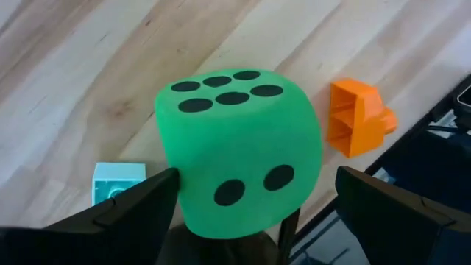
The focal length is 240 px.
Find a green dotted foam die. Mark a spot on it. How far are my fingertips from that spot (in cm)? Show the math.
Where the fingertips would meet: pixel (259, 176), depth ≈ 11.0 cm
Green dotted foam die: pixel (238, 121), depth ≈ 10.3 cm
Forward = object depth - fingertip depth = 10.3 - 11.0 = -0.7 cm
Right of the fingertips ≈ -1.0 cm
Down from the fingertips ≈ -2.5 cm
Straight-line distance = √(forward² + right² + down²) = √((-0.7)² + (-1.0)² + (-2.5)²) = 2.8 cm
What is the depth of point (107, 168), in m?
0.161
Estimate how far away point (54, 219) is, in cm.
17.7
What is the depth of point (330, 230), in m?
0.319
